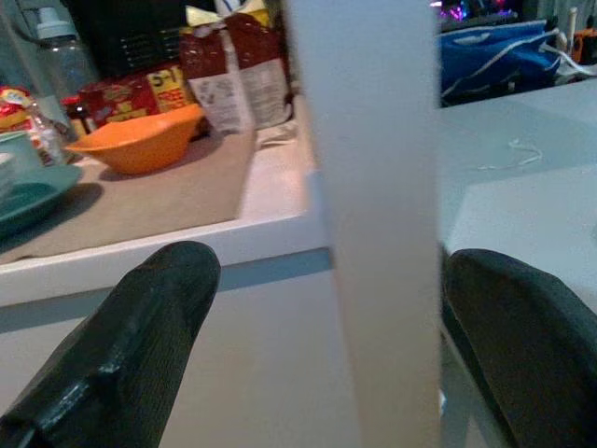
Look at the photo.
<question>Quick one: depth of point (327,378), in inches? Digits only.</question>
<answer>15.2</answer>
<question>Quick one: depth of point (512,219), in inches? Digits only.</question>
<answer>15.1</answer>
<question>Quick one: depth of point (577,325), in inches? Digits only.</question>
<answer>2.5</answer>
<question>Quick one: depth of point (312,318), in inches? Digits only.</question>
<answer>13.8</answer>
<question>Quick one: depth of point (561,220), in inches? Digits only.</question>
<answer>14.4</answer>
